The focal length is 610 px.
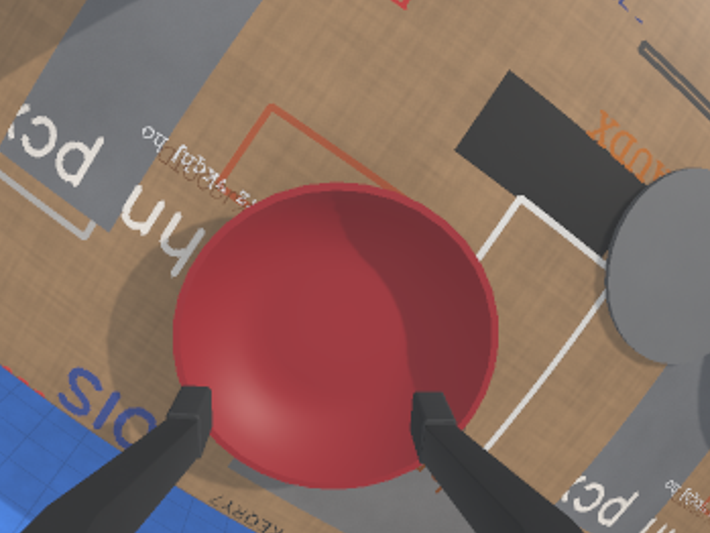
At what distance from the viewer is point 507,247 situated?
10.10 inches

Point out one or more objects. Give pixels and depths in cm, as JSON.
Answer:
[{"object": "coaster", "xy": [684, 265], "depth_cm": 26.0}, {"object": "bowl", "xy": [334, 332], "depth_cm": 25.5}]

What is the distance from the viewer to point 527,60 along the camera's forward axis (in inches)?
9.46

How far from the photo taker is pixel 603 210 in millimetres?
256

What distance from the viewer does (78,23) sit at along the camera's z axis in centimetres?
22.4
